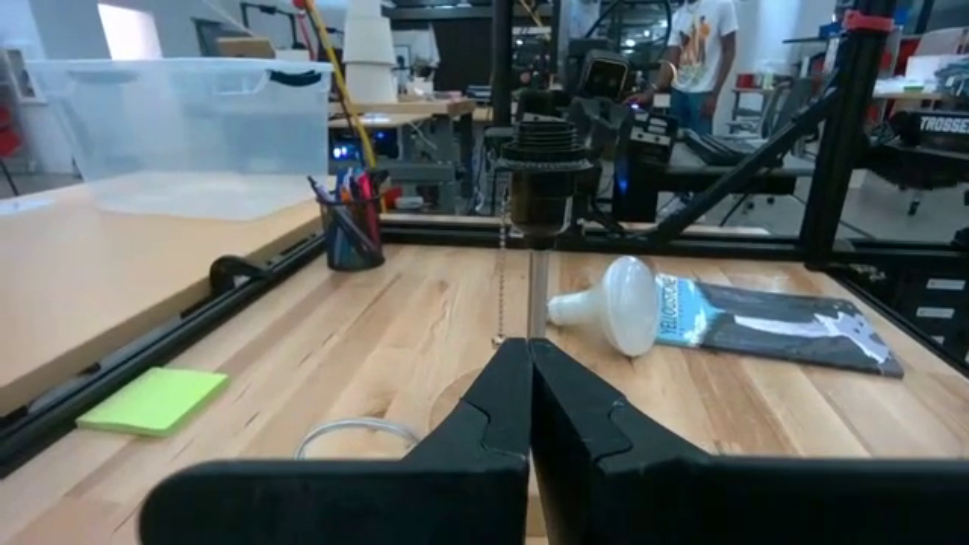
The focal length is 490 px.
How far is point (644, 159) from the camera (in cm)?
59.2
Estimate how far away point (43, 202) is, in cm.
98.4
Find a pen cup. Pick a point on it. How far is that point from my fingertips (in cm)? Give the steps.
Where the fingertips would meet: pixel (533, 363), depth ≈ 11.0 cm
Pen cup: pixel (352, 218), depth ≈ 64.6 cm
Ahead = object depth - fingertip depth = 64.6 - 11.0 = 53.6 cm
Right of the fingertips ≈ -19.0 cm
Down from the fingertips ≈ -9.6 cm
Total distance = √(ahead² + right² + down²) = √(53.6² + (-19.0)² + (-9.6)²) = 57.7 cm
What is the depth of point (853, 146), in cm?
63.1
